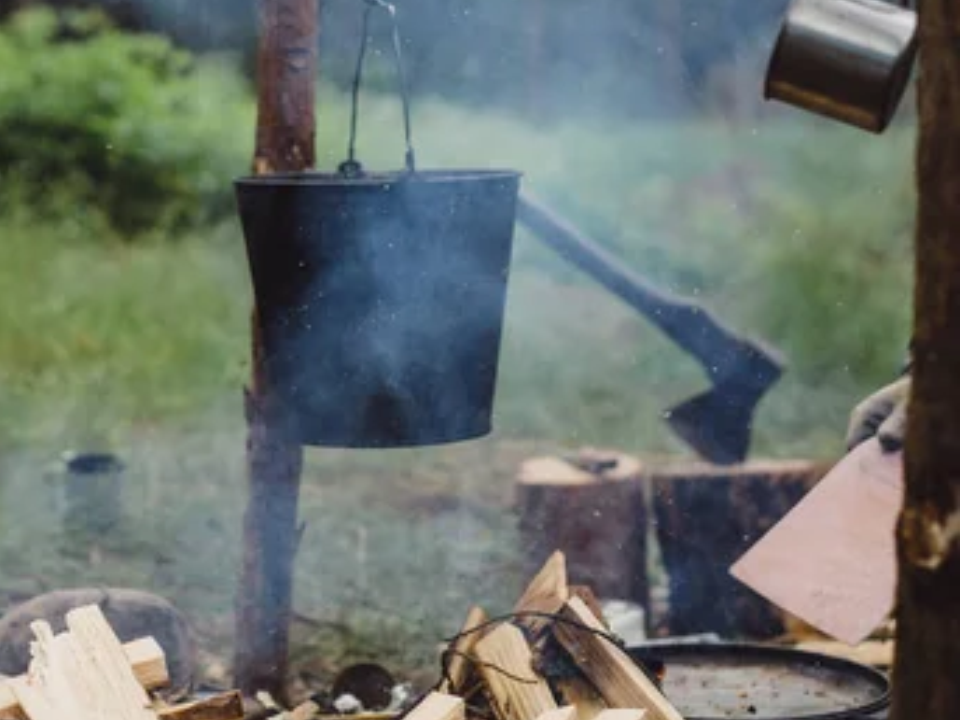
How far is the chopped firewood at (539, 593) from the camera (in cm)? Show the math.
Edges: (565, 558), (517, 624)
Real size ≈ 21.5 cm
Apparent size = √((565 - 517)² + (624 - 558)²) = 82 px
Focal length ≈ 1580 px
Depth = focal length · real size / apparent size = 1580 · 21.5 / 82 = 414.3 cm
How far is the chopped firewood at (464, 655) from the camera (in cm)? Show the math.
Edges: (479, 606), (448, 691)
Real size ≈ 22.5 cm
Apparent size = √((479 - 448)² + (691 - 606)²) = 90 px
Depth = focal length · real size / apparent size = 1580 · 22.5 / 90 = 395.0 cm
